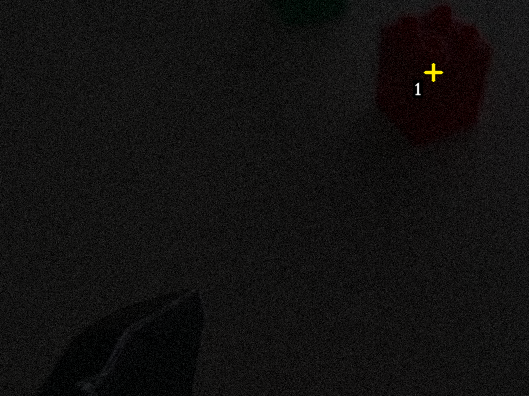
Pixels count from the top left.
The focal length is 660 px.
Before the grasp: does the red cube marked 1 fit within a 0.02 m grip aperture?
no
